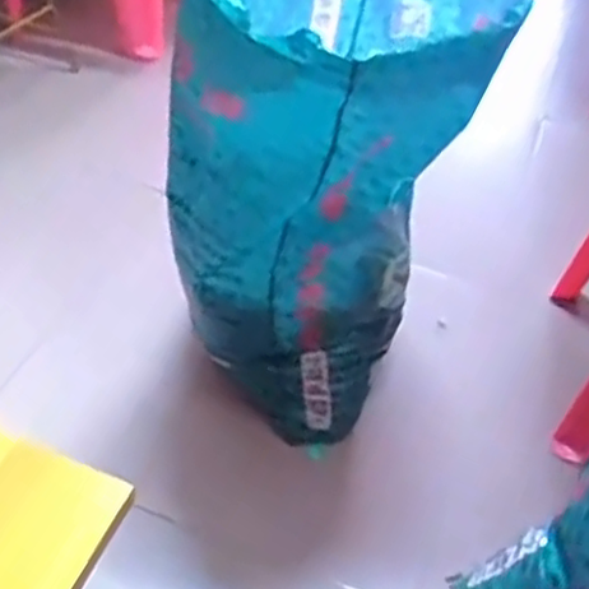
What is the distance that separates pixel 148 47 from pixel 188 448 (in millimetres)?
925

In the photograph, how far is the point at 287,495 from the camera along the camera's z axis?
135.3 cm

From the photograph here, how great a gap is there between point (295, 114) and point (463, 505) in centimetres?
80.0

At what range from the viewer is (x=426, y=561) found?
4.491 feet

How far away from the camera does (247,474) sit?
133.6cm

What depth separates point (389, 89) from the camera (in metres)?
0.81

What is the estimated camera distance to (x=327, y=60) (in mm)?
739

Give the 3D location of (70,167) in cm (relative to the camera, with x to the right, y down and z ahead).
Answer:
(-38.5, -21.8, 147.1)

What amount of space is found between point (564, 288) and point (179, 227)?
0.66m

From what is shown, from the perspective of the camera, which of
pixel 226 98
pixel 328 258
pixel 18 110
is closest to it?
pixel 226 98

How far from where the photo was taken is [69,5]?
2.29 meters

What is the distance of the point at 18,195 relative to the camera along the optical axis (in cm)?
153.4

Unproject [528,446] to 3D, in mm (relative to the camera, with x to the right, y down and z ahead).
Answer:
(359, 234, 1348)

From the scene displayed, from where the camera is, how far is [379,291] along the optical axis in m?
1.09

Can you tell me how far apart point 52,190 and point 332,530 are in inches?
29.36

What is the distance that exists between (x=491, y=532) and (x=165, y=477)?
20.19 inches

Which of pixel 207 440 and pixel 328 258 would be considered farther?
pixel 207 440

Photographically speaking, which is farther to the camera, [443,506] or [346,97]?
[443,506]

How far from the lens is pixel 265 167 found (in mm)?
899

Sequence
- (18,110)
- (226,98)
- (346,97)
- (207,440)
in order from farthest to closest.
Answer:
(18,110)
(207,440)
(226,98)
(346,97)

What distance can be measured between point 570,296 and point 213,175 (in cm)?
68.7

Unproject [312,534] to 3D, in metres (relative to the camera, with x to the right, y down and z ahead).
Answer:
(0.028, 0.373, 1.364)

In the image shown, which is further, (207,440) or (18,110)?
(18,110)
